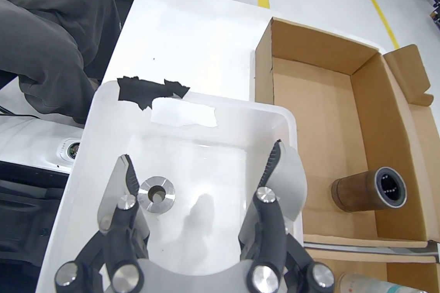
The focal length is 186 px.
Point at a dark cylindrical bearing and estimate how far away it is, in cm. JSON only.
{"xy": [368, 189], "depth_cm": 21.5}
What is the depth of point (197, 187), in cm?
25.3
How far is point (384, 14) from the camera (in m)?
1.745
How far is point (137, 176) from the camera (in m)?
0.247
